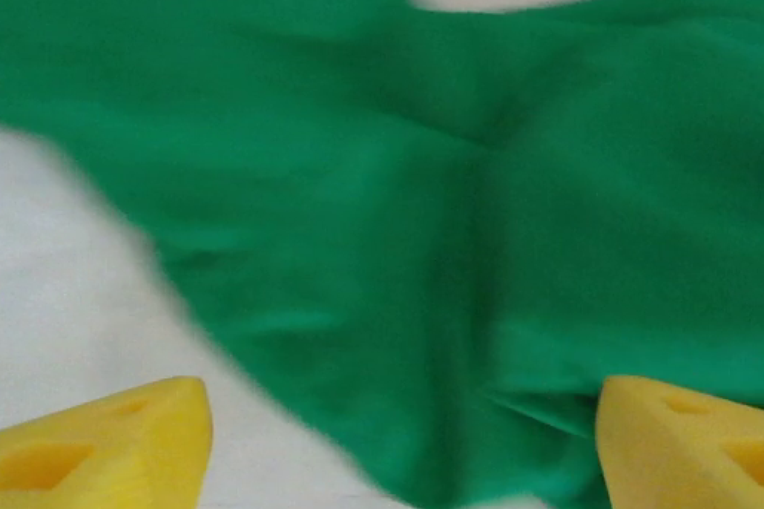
### What's the approach-axis offset to the fabric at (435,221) from the fingertips?
About 0.127 metres

### Could you work out how far sideways the hand needs to shift to line up with the fabric?
Right by 0.013 metres

